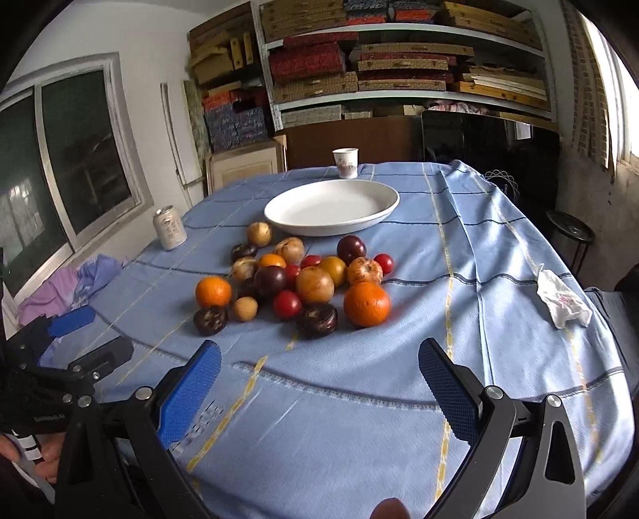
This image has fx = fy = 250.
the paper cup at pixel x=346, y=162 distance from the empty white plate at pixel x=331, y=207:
232mm
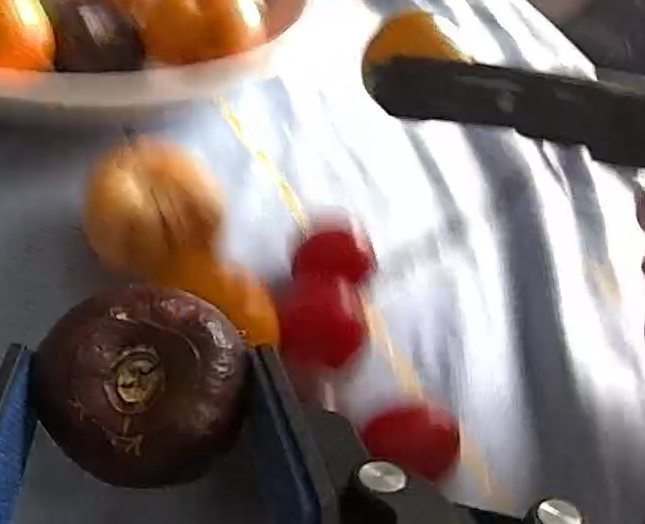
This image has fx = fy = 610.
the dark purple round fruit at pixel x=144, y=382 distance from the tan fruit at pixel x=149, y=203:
76mm
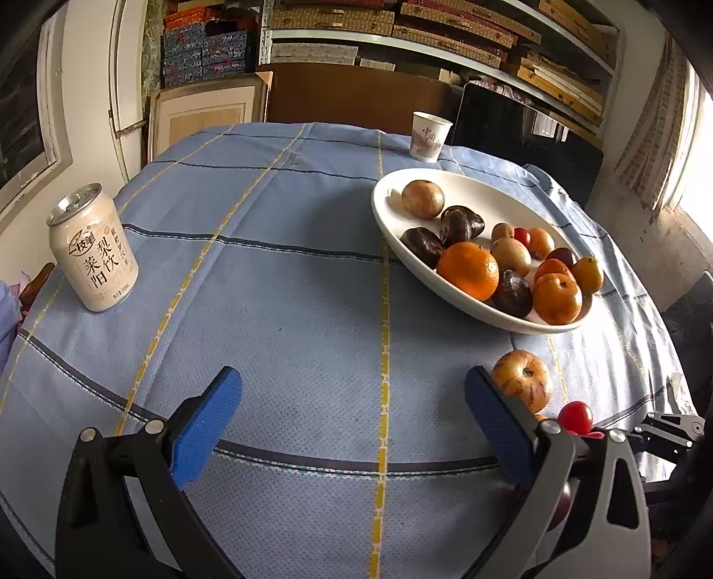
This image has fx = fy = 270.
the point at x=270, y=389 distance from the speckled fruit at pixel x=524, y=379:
152mm
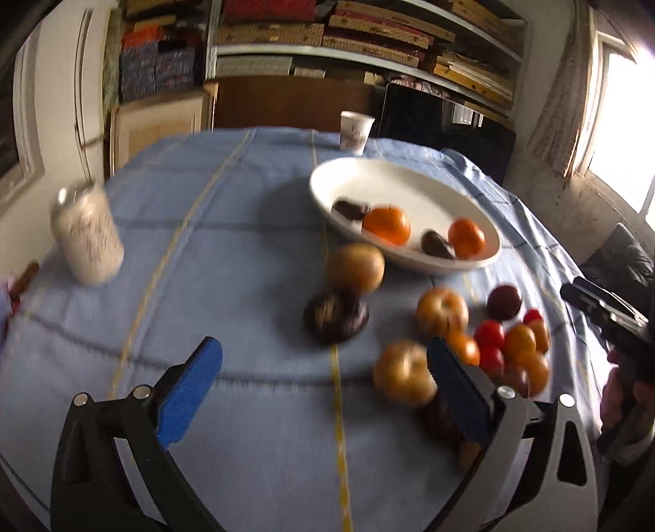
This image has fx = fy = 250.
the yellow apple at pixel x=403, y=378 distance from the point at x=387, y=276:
118mm
